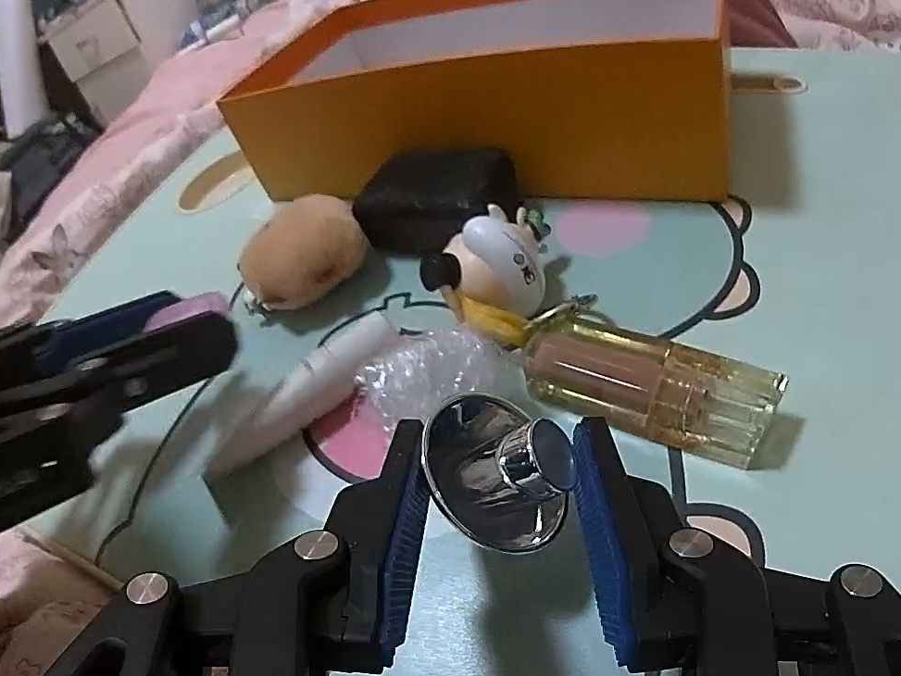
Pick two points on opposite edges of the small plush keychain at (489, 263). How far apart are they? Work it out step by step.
Physical size ≈ 3.3 cm
Endpoints: (448, 244), (545, 290)
Apparent size = sqrt((545 - 448)^2 + (290 - 244)^2) = 107 px
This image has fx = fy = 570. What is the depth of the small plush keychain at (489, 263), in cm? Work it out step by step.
Distance = focal length * physical size / apparent size = 570 * 3.3 / 107 = 17.6 cm
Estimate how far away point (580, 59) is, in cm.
17.8
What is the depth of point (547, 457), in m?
0.108
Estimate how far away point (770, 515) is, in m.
0.119
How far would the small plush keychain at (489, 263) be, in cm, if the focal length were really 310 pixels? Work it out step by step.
Distance = focal length * physical size / apparent size = 310 * 3.3 / 107 = 9.6 cm
